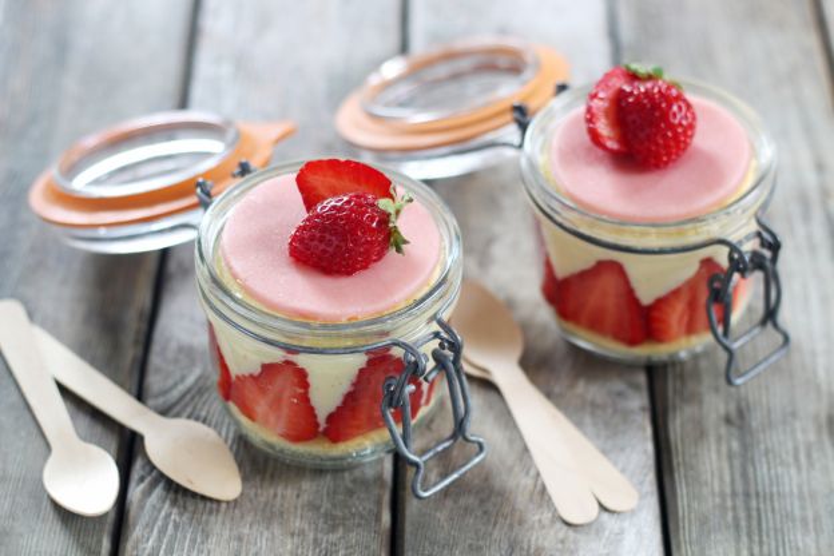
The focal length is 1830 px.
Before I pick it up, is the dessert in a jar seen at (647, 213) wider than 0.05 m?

Yes.

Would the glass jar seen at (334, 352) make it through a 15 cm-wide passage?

Yes.

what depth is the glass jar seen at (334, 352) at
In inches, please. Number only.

23.2

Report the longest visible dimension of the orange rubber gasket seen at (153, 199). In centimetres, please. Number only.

10.0

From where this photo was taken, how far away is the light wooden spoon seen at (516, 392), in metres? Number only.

0.662

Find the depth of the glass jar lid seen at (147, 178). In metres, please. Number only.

0.716

